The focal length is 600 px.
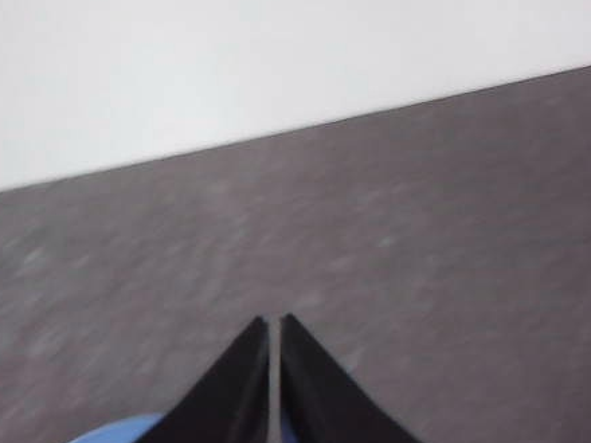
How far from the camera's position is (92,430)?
0.446 meters

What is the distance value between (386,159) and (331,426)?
59.0 centimetres

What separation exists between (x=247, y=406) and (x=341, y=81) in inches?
26.84

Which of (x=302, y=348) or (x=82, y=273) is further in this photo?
(x=82, y=273)

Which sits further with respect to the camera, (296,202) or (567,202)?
(296,202)

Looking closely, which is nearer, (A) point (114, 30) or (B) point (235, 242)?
(B) point (235, 242)

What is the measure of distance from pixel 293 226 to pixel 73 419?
258 mm

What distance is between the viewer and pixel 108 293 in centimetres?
58.4

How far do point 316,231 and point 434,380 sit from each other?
211 millimetres

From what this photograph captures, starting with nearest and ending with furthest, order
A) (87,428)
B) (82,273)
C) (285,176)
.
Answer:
1. (87,428)
2. (82,273)
3. (285,176)

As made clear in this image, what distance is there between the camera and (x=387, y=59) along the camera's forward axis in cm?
71.5

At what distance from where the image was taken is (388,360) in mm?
426

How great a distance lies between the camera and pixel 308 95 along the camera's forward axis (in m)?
0.753

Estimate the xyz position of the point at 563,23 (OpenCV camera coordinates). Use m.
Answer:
(0.293, -0.218, 0.669)

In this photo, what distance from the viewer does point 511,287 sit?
0.451 metres

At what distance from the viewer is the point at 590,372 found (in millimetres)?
377

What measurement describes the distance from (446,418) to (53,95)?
648 millimetres

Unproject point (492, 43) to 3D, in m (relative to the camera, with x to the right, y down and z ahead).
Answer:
(0.223, -0.203, 0.690)

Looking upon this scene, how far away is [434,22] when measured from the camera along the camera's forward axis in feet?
2.246

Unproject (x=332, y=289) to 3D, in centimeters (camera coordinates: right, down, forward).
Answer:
(3.0, 5.6, 50.3)

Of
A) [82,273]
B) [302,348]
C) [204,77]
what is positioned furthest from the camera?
[204,77]

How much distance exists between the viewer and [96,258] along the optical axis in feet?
2.123

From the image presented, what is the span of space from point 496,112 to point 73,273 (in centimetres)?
49.0
